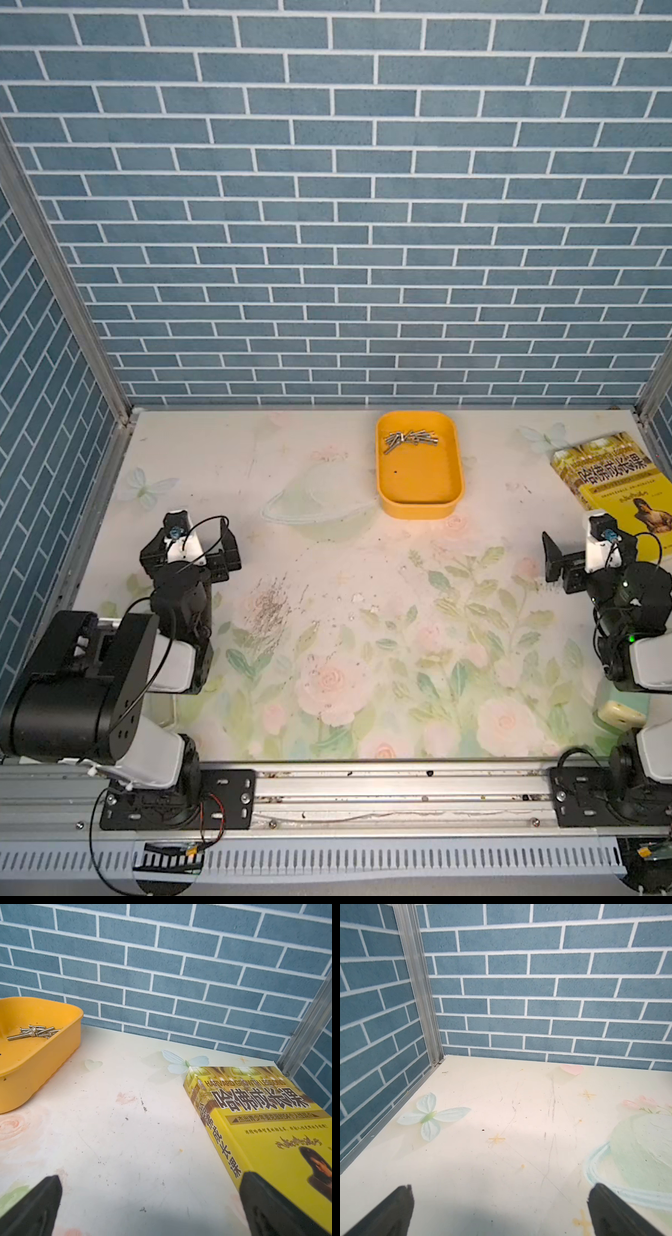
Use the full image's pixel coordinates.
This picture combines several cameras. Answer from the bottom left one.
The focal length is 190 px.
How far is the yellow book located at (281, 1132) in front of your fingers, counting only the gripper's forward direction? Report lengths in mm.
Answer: 112 millimetres
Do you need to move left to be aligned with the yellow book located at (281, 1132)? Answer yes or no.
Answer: no
